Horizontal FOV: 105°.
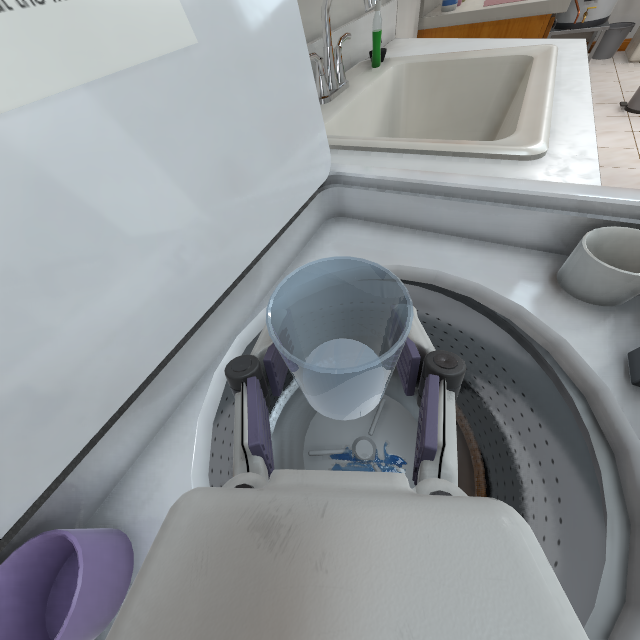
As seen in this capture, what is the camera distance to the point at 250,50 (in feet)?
0.751

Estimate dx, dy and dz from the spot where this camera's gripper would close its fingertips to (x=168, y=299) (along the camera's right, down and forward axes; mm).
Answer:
(-145, -27, 81)

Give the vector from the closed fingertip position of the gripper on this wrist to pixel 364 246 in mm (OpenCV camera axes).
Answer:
(58, -124, 247)

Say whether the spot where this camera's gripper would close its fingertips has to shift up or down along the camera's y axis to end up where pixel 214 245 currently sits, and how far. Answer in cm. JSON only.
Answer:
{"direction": "up", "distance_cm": 8.3}

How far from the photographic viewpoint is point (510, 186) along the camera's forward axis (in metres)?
0.305

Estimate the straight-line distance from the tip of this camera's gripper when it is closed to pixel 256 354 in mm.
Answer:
48

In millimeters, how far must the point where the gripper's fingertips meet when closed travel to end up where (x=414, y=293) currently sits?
346

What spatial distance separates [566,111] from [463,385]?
53.8 cm

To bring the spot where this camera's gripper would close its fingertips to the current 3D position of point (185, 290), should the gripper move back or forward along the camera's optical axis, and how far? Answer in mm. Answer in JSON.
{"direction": "forward", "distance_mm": 92}

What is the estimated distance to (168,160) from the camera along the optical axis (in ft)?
0.632

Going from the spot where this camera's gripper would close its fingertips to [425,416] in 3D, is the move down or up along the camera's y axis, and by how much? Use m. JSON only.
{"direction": "down", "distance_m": 0.021}

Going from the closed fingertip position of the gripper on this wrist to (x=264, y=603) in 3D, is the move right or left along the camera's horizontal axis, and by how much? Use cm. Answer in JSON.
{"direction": "left", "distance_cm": 2.0}

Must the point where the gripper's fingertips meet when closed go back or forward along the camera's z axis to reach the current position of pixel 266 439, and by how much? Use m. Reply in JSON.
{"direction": "back", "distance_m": 0.051}

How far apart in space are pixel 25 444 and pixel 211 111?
28.4 cm

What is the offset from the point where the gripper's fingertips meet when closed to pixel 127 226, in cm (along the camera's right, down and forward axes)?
(-15.3, -7.8, 4.4)

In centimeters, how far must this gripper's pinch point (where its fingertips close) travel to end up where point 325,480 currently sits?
8.5

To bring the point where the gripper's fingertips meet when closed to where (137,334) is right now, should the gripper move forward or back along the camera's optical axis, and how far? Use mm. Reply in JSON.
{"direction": "forward", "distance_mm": 66}

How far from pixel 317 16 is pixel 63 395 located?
1003 millimetres

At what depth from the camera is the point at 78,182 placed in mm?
154

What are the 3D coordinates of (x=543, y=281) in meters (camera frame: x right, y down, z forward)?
(0.273, -0.047, 0.300)
